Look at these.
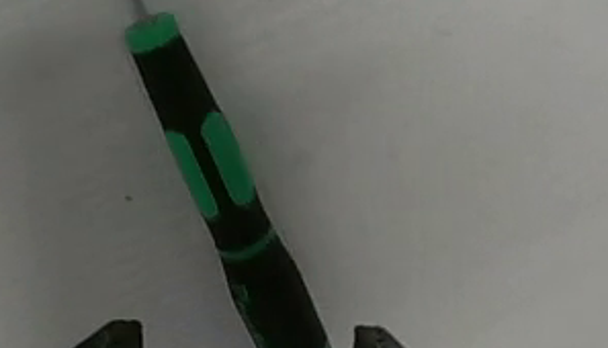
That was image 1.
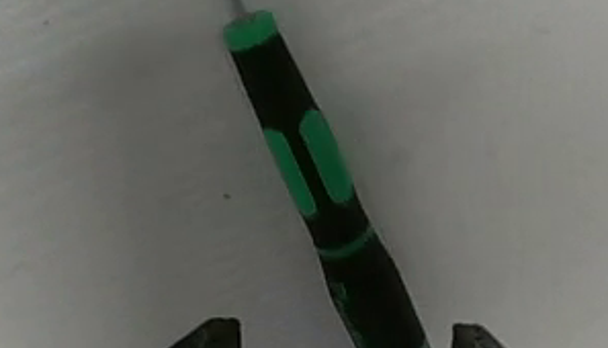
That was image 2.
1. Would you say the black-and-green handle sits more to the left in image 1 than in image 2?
yes
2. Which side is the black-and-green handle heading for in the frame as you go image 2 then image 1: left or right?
left
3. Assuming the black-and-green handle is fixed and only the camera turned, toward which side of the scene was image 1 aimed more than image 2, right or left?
right
